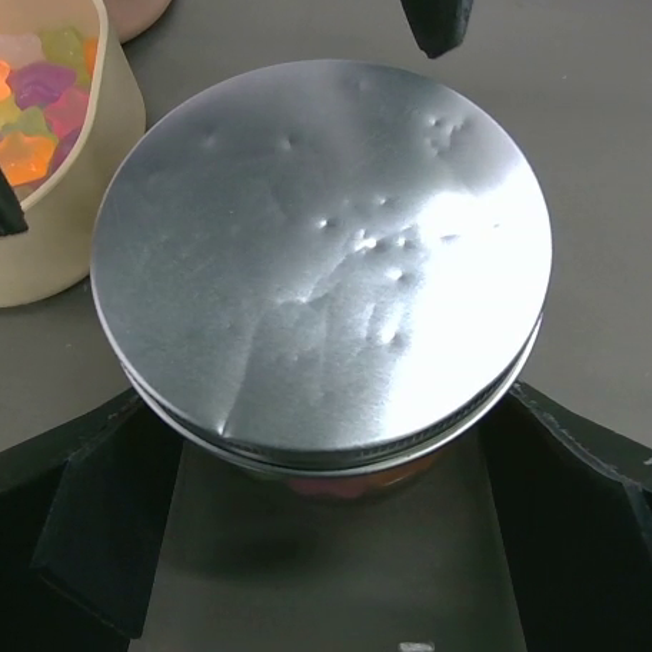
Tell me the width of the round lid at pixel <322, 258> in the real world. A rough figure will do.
It's about 8 centimetres across.

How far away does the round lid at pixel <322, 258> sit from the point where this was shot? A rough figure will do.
Maybe 9 centimetres.

